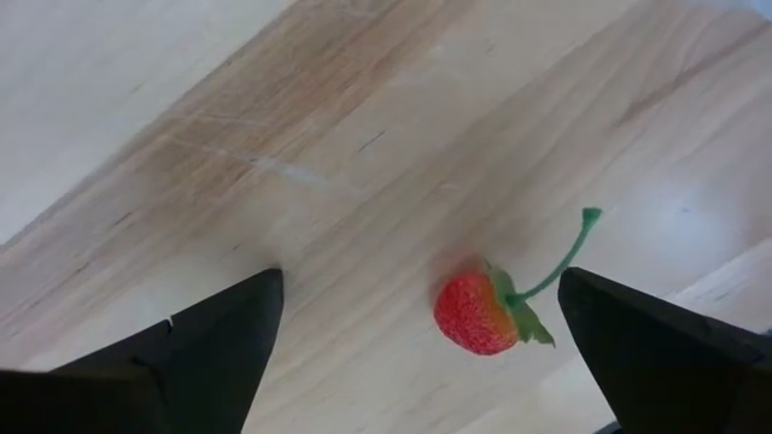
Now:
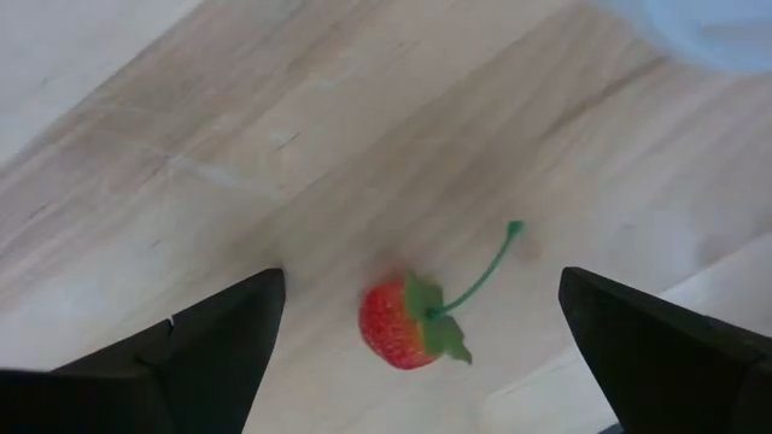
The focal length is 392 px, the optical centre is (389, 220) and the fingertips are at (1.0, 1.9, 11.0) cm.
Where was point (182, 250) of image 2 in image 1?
[264, 249]
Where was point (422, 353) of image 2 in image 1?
[507, 339]
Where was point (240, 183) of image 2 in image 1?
[324, 182]
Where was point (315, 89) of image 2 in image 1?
[401, 87]
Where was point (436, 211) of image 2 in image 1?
[509, 202]
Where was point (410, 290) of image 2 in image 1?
[490, 279]
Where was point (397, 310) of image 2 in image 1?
[480, 299]
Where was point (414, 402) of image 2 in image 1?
[486, 383]
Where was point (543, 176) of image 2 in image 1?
[610, 165]
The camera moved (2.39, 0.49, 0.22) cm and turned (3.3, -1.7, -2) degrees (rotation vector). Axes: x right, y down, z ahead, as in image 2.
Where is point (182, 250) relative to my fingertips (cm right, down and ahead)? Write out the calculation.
Same point in image 1: (264, 249)
Lens distortion: small
With the camera's turn undone = (264, 249) rotated by (-3.3, 1.7, 2) degrees = (275, 267)
Parallax in x = 275 - 182 = 93 px
Pixels from centre = 275 - 389 = -114 px
Depth = (focal length * move right - pixels from centre * move ahead) / parallax = (392 * 2.39 - (-114) * 0.22) / 93 = (936.88 - (-25.08)) / 93 = 961.96 / 93 = 10.3 cm
Right of the camera = (x - centre x) * depth / focal length = (182 - 389) * 10.3 / 392 = -5.4 cm
Down from the camera = (y - centre y) * depth / focal length = (250 - 220) * 10.3 / 392 = 0.8 cm
Offset = (right, down, depth) - fingertips = (-5.4, 0.8, 10.3) - (1.0, 1.9, 11.0) = (-6.4, -1.1, -0.7) cm
Between the fingers? no
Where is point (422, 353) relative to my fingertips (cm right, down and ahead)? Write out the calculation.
Same point in image 1: (507, 339)
Lens distortion: small
With the camera's turn undone = (507, 339) rotated by (-3.3, 1.7, 2) degrees = (518, 370)
Parallax in x = 518 - 422 = 96 px
Pixels from centre = 518 - 389 = 129 px
Depth = (focal length * move right - pixels from centre * move ahead) / parallax = (392 * 2.39 - 129 * 0.22) / 96 = (936.88 - 28.38) / 96 = 908.5 / 96 = 9.5 cm
Right of the camera = (x - centre x) * depth / focal length = (422 - 389) * 9.5 / 392 = 0.8 cm
Down from the camera = (y - centre y) * depth / focal length = (353 - 220) * 9.5 / 392 = 3.2 cm
Offset = (right, down, depth) - fingertips = (0.8, 3.2, 9.5) - (1.0, 1.9, 11.0) = (-0.2, 1.3, -1.5) cm
Between the fingers? yes
